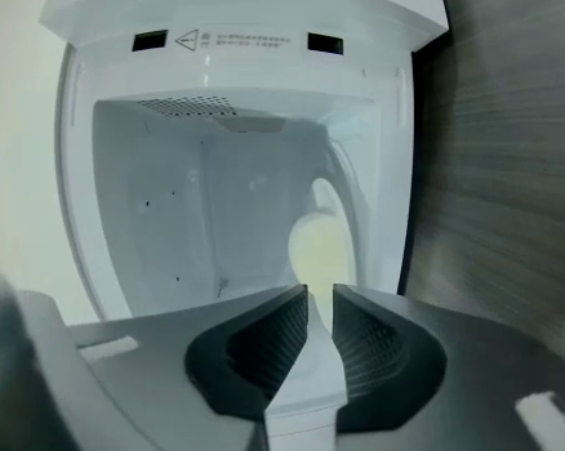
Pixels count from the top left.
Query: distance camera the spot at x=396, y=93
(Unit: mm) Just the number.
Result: 91
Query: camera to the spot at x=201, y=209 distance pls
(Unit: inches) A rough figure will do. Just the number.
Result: 13
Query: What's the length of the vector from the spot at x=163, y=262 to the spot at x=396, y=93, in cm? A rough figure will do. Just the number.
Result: 30
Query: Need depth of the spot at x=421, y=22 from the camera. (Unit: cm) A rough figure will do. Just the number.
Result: 5
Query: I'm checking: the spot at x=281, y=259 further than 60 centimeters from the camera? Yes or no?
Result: no
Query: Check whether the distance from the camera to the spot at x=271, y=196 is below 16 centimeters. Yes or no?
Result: no
